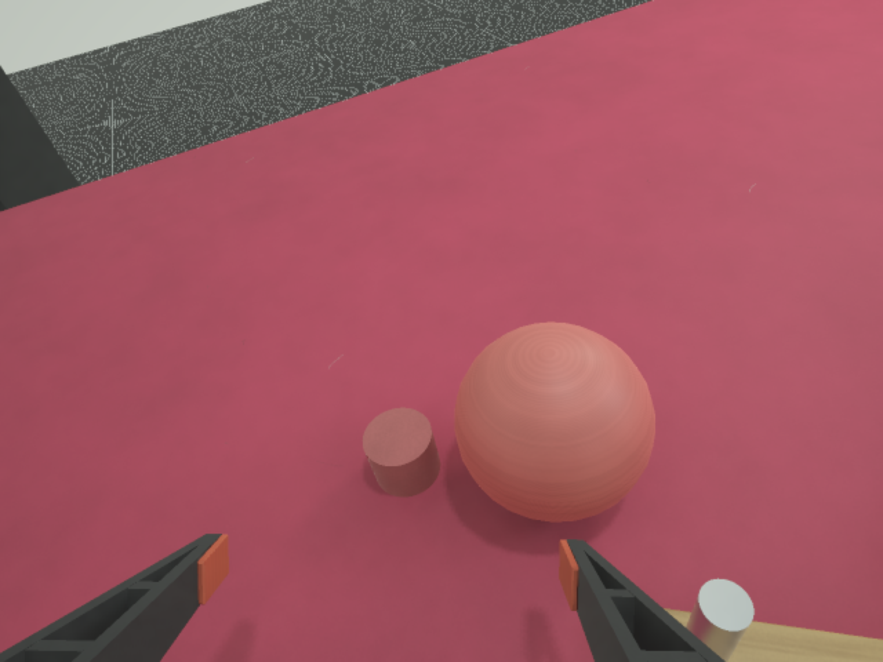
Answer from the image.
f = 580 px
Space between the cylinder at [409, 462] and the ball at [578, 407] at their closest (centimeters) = 1.2
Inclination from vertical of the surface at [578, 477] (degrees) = 23
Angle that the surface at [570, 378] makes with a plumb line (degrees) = 70
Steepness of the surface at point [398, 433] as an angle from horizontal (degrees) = 0
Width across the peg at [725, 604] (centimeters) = 1.0
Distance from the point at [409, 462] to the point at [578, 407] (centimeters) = 7.1
